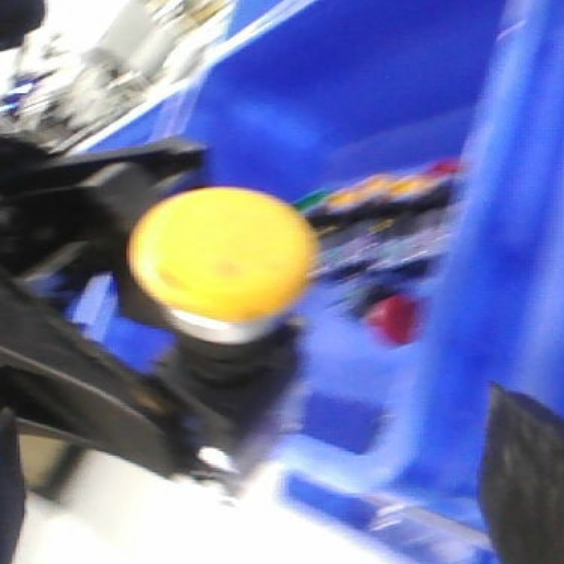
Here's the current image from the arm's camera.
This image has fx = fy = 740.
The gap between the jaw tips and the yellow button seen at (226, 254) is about 5.3 cm.
